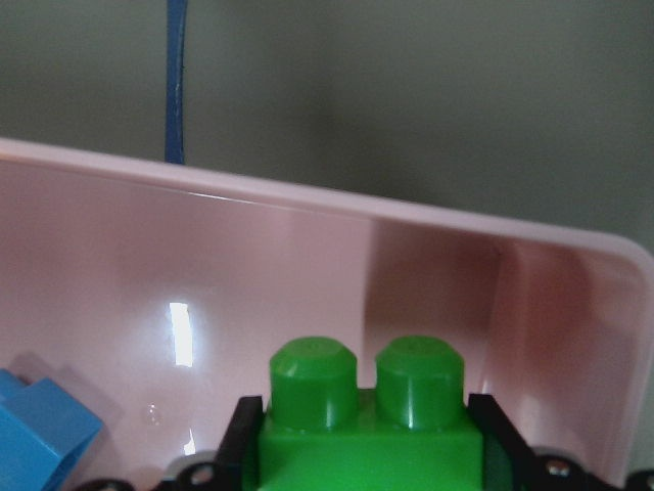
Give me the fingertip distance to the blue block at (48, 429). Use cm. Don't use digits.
fifteen centimetres
